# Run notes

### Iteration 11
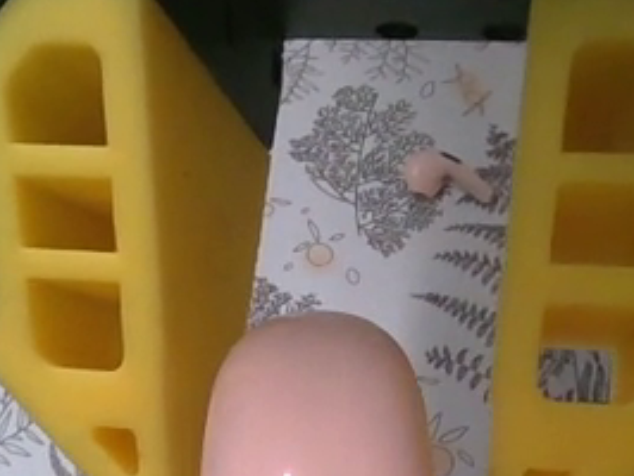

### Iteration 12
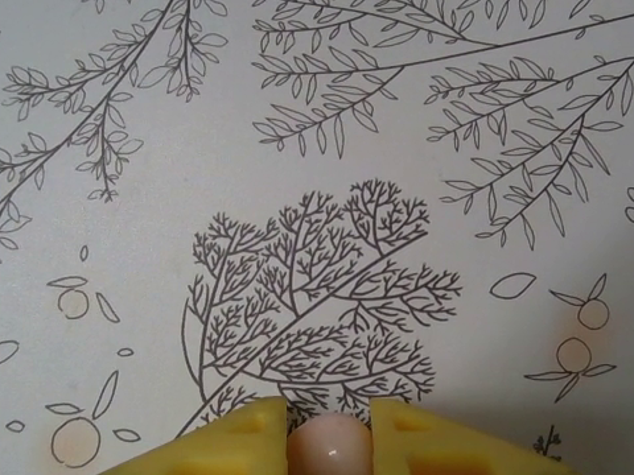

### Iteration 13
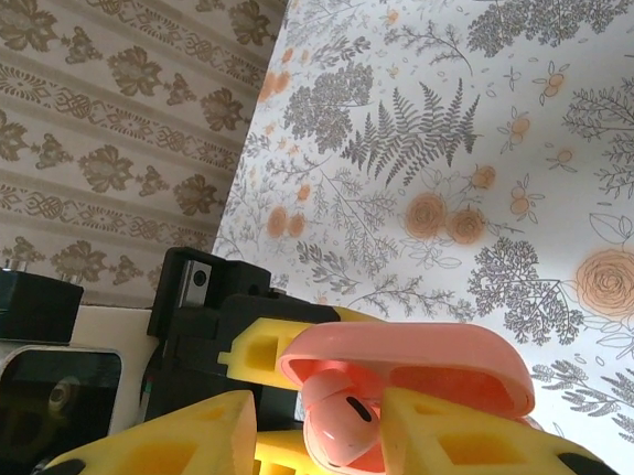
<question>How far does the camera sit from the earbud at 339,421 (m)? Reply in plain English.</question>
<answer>From the viewpoint of this photo, the earbud at 339,421 is 0.090 m away.</answer>
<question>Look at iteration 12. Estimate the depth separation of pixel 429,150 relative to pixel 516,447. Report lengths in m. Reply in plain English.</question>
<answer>Relative to the camera, pixel 429,150 is deeper than pixel 516,447 by 0.032 m.</answer>
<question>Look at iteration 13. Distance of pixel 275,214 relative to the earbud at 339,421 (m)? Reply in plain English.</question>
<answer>The actual distance between the earbud at 339,421 and pixel 275,214 is close to 0.457 m.</answer>
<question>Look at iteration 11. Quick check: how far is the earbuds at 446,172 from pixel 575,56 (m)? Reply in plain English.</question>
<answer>Measured point to point, the earbuds at 446,172 and pixel 575,56 are 0.247 m apart.</answer>
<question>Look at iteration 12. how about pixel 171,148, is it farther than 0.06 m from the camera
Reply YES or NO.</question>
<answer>YES.</answer>
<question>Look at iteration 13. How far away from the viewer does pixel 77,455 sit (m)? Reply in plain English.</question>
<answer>The z-distance from the camera to pixel 77,455 is 0.064 m.</answer>
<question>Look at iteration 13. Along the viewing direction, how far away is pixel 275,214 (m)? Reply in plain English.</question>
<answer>The distance between the lens and pixel 275,214 is 0.539 m.</answer>
